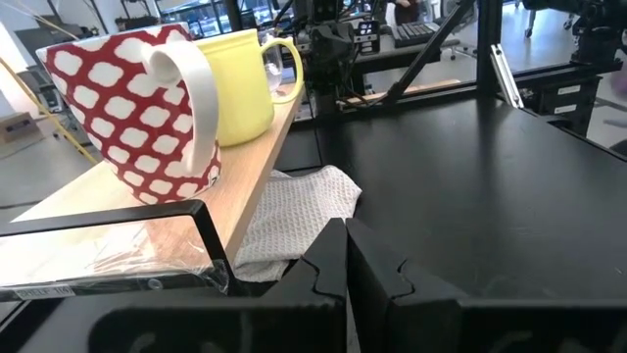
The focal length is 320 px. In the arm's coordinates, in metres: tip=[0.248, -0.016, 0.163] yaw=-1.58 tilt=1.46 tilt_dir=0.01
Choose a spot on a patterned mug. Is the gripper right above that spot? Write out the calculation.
Patterned mug: at (131, 76)
Where the gripper would land: below the picture
Gap right in the picture ≈ -0.099 m
Gap up in the picture ≈ 0.082 m
Picture right, in the arm's axes = (cos(yaw), sin(yaw)) = (cos(-1.58), sin(-1.58)) = (-0.009, -1.000)
Picture up, in the arm's axes = (-sin(yaw), cos(yaw)) = (1.000, -0.009)
Move = gap right * picture right + gap up * picture up = -0.099 * (-0.009, -1.000) + 0.082 * (1.000, -0.009) = (0.083, 0.098) m
Target = tip + move = (0.248, -0.016) + (0.083, 0.098) = (0.331, 0.082) m
Distance to move = sqrt(0.083^2 + 0.098^2) = 0.128 m
Lined up (within 0.02 m)? 0.128 >= 0.02, so no
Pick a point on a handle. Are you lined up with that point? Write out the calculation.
Handle: at (174, 60)
Where the gripper would land: below the picture
Gap right in the picture ≈ -0.071 m
Gap up in the picture ≈ 0.074 m
Picture right, in the arm's axes = (cos(yaw), sin(yaw)) = (cos(-1.58), sin(-1.58)) = (-0.009, -1.000)
Picture up, in the arm's axes = (-sin(yaw), cos(yaw)) = (1.000, -0.009)
Move = gap right * picture right + gap up * picture up = -0.071 * (-0.009, -1.000) + 0.074 * (1.000, -0.009) = (0.075, 0.070) m
Target = tip + move = (0.248, -0.016) + (0.075, 0.070) = (0.323, 0.054) m
Distance to move = sqrt(0.075^2 + 0.070^2) = 0.103 m
Lined up (within 0.02 m)? 0.103 >= 0.02, so no
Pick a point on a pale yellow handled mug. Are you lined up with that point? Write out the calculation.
Pale yellow handled mug: at (231, 50)
Where the gripper would land: below the picture
Gap right in the picture ≈ -0.069 m
Gap up in the picture ≈ 0.176 m
Picture right, in the arm's axes = (cos(yaw), sin(yaw)) = (cos(-1.58), sin(-1.58)) = (-0.009, -1.000)
Picture up, in the arm's axes = (-sin(yaw), cos(yaw)) = (1.000, -0.009)
Move = gap right * picture right + gap up * picture up = -0.069 * (-0.009, -1.000) + 0.176 * (1.000, -0.009) = (0.177, 0.067) m
Target = tip + move = (0.248, -0.016) + (0.177, 0.067) = (0.425, 0.051) m
Distance to move = sqrt(0.177^2 + 0.067^2) = 0.189 m
Lined up (within 0.02 m)? 0.189 >= 0.02, so no
